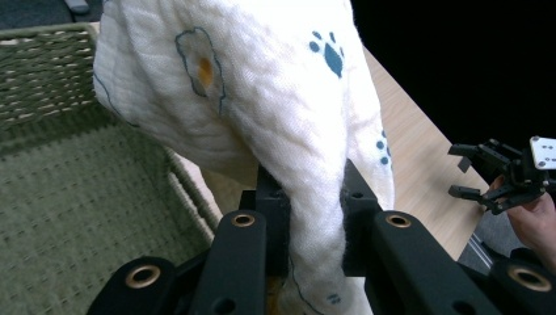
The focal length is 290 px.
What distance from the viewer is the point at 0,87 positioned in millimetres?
258

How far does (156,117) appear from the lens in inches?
4.01

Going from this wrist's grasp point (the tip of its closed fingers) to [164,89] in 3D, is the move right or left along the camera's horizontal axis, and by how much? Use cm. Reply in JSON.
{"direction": "left", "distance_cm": 4.5}

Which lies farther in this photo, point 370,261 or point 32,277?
point 32,277

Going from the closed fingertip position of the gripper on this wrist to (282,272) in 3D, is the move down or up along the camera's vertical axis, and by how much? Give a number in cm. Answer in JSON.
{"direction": "down", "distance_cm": 2.6}

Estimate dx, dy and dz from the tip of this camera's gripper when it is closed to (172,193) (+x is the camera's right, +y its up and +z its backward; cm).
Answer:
(-12.3, -3.1, -19.2)

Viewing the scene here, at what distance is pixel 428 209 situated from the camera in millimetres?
490

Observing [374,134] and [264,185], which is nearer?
[264,185]

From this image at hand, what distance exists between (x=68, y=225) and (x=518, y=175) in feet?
1.966

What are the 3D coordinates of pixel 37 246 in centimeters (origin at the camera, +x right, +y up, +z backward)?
(-22.2, -8.1, -26.0)

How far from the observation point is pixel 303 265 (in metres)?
0.080

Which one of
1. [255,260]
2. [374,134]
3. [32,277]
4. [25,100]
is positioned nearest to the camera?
[255,260]

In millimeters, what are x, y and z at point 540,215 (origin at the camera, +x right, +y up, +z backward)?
(403, -89, -434)

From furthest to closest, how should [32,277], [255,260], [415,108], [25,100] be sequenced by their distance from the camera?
[415,108]
[25,100]
[32,277]
[255,260]

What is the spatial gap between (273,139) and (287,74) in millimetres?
18

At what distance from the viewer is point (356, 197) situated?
82 millimetres

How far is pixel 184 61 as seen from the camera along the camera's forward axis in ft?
0.282

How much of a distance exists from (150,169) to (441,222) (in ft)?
1.528

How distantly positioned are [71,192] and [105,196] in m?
0.031

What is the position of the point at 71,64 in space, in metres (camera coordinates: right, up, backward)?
(-0.204, 0.092, -0.279)

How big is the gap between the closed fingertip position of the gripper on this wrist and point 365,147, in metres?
0.029

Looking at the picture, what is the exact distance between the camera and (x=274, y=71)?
0.247 feet

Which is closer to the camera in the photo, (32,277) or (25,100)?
(32,277)

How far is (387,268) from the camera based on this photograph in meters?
0.063

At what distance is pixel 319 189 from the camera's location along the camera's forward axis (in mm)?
77

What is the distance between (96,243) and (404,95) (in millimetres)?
617

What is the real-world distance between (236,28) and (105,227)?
289 millimetres
